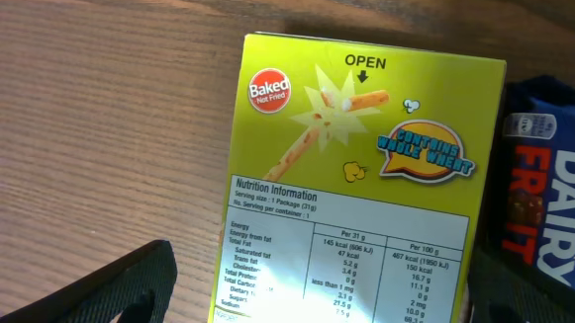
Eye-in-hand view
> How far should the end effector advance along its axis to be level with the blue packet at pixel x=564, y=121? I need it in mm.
14 millimetres
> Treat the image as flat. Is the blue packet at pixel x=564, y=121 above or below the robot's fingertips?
above
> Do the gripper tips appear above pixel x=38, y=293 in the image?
yes
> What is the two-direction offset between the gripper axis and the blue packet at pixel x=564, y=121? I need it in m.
right by 0.071 metres, then up by 0.038 metres
